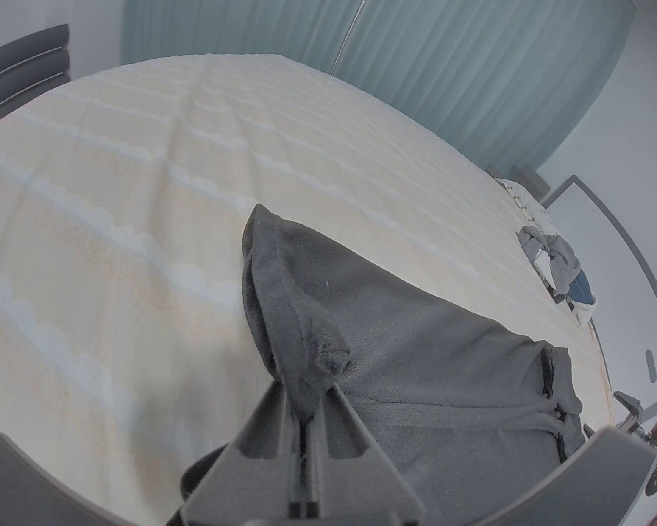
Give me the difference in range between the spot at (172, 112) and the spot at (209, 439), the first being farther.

11.5 centimeters

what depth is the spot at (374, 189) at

27.1 centimeters

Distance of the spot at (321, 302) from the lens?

13.6 centimeters

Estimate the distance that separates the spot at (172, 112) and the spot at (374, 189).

26.7 centimeters

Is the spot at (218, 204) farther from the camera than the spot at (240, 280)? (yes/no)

yes

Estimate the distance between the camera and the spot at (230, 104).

25.3 centimeters

